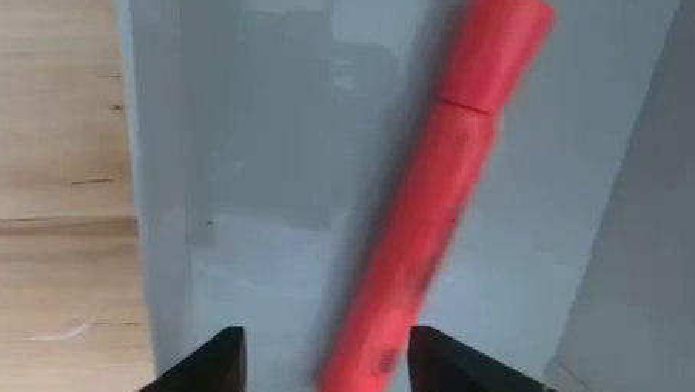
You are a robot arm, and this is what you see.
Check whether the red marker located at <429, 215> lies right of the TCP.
yep
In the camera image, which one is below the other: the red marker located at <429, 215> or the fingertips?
the fingertips
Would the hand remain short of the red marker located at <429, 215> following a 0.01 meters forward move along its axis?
yep
